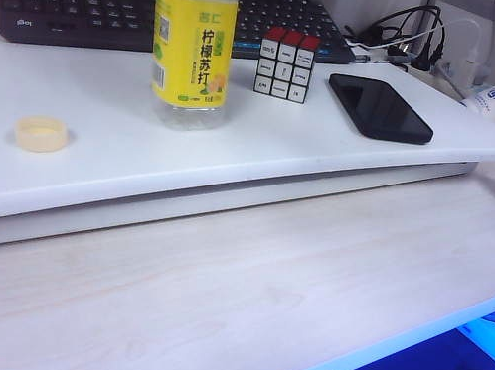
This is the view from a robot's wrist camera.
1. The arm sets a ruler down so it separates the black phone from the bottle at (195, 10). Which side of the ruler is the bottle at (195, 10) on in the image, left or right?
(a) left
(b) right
(a)
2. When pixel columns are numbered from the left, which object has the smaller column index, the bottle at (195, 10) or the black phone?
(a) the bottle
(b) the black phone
(a)
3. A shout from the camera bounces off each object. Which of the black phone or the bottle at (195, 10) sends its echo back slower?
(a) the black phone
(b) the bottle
(a)
